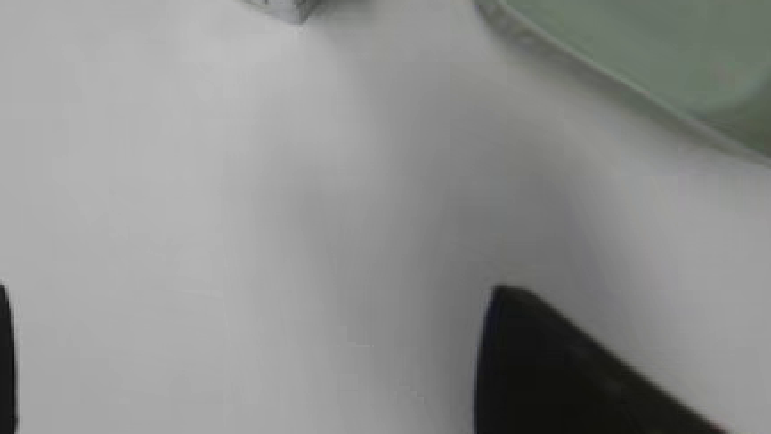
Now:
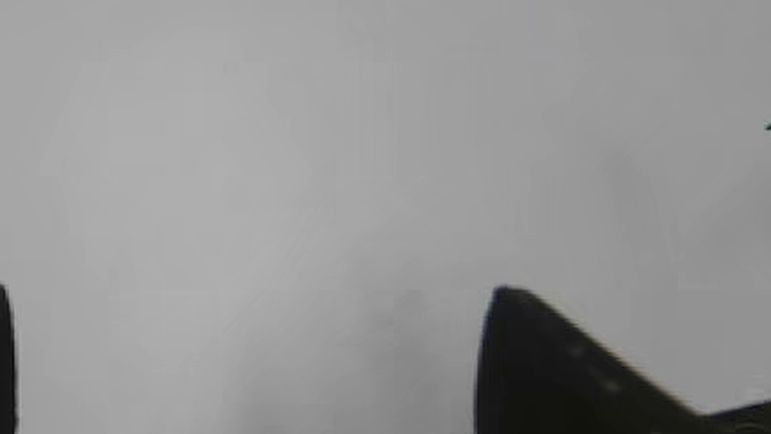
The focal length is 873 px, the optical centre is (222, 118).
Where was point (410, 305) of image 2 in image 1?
out of view
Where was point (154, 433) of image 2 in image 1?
out of view
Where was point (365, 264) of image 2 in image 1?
out of view
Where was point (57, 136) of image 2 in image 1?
out of view
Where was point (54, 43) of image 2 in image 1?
out of view
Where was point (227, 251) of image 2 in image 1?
out of view
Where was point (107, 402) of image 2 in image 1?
out of view
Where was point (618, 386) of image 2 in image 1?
on the gripper
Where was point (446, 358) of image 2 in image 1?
out of view
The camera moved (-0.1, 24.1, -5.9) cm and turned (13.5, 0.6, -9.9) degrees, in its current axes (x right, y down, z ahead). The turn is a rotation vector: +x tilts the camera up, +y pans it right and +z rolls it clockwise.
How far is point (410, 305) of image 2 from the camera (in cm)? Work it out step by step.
In image 1: out of view, so can't triangulate
Depth ~ 33.7 cm
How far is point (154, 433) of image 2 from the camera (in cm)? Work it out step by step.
In image 1: out of view, so can't triangulate
Depth ~ 33.0 cm
